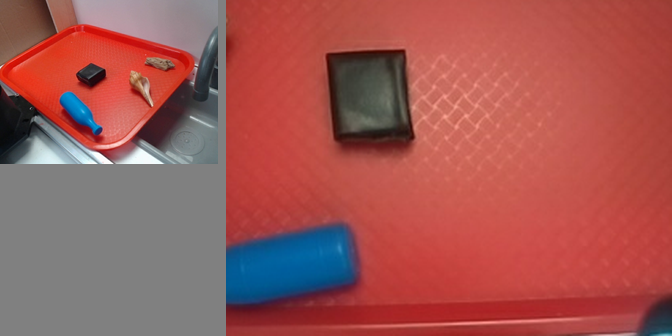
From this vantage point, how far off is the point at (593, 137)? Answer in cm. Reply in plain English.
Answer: The distance between the lens and the point at (593, 137) is 30.3 cm.
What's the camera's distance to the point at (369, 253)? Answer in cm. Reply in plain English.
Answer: The camera sees the point at (369, 253) at a depth of 29.1 cm.
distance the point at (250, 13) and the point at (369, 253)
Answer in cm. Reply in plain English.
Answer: The point at (250, 13) and the point at (369, 253) are 15.6 cm apart.
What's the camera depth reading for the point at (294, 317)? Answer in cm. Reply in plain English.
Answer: The range from the camera to the point at (294, 317) is 27.5 cm.
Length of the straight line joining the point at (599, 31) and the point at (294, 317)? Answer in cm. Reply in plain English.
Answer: The point at (294, 317) lies at a distance from the point at (599, 31) of about 23.5 cm.
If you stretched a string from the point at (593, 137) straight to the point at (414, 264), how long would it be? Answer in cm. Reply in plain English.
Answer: The point at (593, 137) and the point at (414, 264) sit about 12.4 cm from each other.
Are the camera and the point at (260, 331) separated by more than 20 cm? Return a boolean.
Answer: True
